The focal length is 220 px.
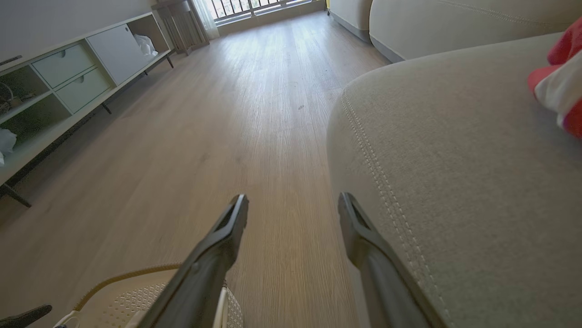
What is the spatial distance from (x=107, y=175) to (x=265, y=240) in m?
0.868

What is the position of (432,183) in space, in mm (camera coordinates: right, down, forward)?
(113, 16, 177)

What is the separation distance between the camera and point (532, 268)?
0.113m

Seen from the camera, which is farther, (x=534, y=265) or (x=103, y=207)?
(x=103, y=207)

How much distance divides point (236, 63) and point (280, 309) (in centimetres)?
178.8

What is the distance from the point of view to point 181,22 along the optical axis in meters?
2.439

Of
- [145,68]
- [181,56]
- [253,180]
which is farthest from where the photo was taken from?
[181,56]

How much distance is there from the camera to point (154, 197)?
79.6cm

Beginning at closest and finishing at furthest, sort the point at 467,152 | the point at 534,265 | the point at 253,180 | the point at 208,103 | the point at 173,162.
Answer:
the point at 534,265, the point at 467,152, the point at 253,180, the point at 173,162, the point at 208,103

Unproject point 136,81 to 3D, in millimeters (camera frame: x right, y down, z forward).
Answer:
(-1481, -784, 2123)

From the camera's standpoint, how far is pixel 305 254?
521 millimetres

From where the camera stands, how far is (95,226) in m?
0.755

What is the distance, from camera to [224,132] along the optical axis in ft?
3.347

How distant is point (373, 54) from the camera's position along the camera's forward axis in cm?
130.4

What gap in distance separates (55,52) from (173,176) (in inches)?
40.57

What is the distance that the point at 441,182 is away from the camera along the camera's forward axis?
173 millimetres

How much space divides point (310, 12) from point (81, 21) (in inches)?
88.39

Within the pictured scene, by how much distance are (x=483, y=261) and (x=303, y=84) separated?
119.0cm

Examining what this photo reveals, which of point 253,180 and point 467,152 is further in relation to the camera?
point 253,180

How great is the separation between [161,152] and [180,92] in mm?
748

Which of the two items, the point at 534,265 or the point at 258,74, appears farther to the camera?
the point at 258,74

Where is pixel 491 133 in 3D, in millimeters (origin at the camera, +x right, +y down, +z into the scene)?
(168, -24, 183)

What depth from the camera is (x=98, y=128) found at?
1444 mm
